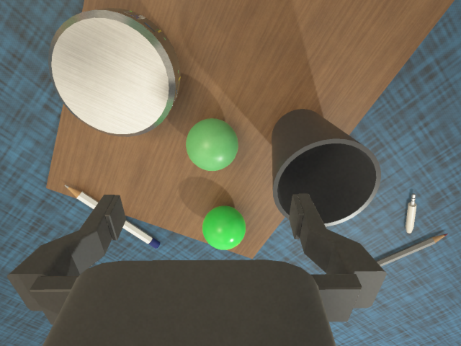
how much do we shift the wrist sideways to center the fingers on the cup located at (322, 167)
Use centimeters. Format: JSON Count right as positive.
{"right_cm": 9.1}
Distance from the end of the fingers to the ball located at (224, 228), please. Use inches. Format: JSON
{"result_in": 4.9}
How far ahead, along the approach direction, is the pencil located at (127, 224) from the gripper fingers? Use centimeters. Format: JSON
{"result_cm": 11.1}
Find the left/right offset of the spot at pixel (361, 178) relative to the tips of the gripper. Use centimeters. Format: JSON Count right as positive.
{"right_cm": 10.4}
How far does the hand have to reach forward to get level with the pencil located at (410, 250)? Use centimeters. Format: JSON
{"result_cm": 11.4}
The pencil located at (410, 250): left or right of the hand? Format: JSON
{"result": "right"}
